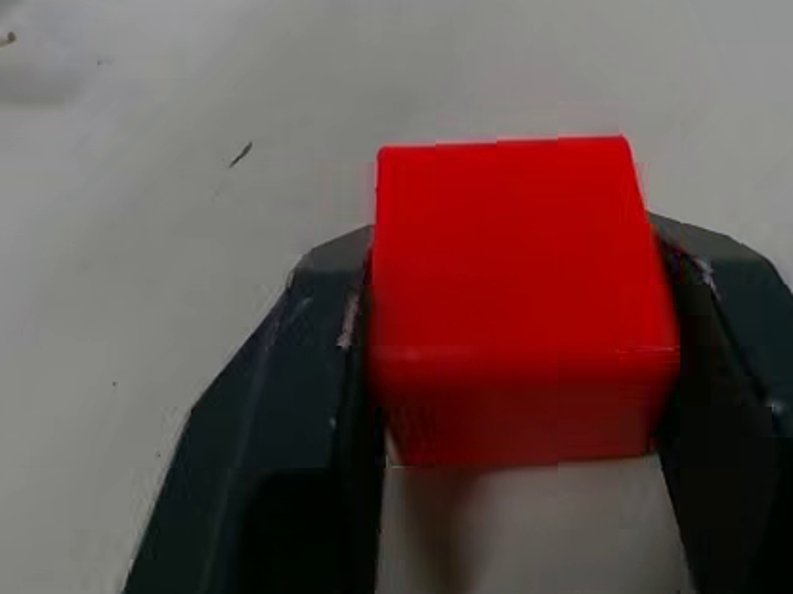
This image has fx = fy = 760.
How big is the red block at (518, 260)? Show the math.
Actual span ~ 3.7 cm
Edges: (513, 141), (528, 462)
Span in the image = sqrt((528 - 513)**2 + (462 - 141)**2) = 321 px
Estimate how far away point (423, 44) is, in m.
0.144
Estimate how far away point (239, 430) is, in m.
0.062
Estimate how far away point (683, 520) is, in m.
0.078
